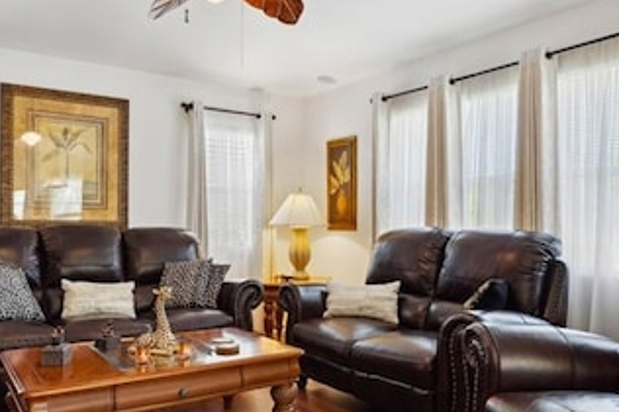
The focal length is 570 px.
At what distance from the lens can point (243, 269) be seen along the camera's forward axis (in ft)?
18.0

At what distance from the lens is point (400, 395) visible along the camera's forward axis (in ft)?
9.30

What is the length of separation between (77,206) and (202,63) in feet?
5.21

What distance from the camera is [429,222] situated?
177 inches

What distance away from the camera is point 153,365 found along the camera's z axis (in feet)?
7.85

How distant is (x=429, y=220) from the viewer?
4505mm

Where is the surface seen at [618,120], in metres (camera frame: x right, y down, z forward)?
(1.83, -0.49, 3.54)

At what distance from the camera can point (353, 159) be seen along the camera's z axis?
5460 millimetres

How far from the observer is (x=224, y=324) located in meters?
3.87

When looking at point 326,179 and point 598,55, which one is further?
point 326,179

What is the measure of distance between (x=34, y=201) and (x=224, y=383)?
2.83 m

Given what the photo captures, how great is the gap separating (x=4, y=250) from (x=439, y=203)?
10.4ft

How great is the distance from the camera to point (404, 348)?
2898mm

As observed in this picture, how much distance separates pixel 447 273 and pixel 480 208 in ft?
2.80

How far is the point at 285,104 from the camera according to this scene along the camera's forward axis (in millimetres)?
6002

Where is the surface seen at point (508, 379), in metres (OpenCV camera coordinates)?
(0.73, 0.65, 2.06)

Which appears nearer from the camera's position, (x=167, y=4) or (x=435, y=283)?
(x=167, y=4)

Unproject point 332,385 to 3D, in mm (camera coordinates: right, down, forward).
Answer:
(131, 1077, 3284)

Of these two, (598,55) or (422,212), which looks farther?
(422,212)

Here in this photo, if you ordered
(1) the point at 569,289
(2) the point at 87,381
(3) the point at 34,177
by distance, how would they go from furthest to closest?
(3) the point at 34,177
(1) the point at 569,289
(2) the point at 87,381

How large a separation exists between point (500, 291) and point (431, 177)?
1483mm

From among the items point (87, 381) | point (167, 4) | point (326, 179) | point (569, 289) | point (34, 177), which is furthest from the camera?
point (326, 179)

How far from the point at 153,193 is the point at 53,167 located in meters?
0.87
